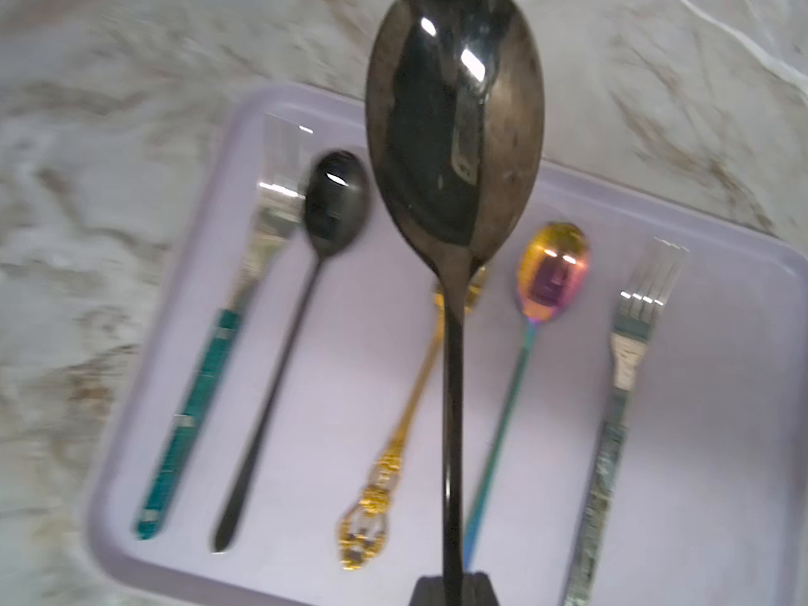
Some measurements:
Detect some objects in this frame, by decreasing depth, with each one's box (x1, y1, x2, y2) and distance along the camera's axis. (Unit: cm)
- teal handled fork: [136, 114, 308, 539], 24.7 cm
- teal handled fork: [463, 222, 590, 571], 24.1 cm
- ornate gold spoon: [337, 268, 487, 570], 22.9 cm

